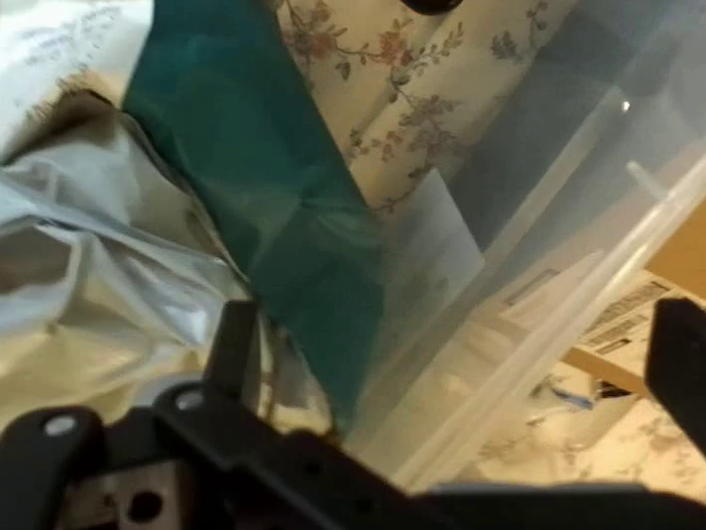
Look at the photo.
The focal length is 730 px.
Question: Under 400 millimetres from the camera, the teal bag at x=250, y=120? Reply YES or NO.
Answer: YES

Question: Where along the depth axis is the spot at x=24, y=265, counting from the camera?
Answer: Along the camera's viewing axis, the spot at x=24, y=265 is 241 millimetres out.

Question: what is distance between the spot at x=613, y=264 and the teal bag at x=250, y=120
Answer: The distance from the spot at x=613, y=264 to the teal bag at x=250, y=120 is 185 millimetres.

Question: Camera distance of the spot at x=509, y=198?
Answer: The z-distance from the camera to the spot at x=509, y=198 is 515 millimetres.

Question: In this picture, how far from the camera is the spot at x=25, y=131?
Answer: The spot at x=25, y=131 appears at a camera distance of 248 millimetres.

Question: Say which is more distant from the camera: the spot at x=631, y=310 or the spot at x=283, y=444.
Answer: Of the pair the spot at x=631, y=310 and the spot at x=283, y=444, the one farther out is the spot at x=631, y=310.

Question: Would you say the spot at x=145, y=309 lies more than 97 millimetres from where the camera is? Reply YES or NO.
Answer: YES

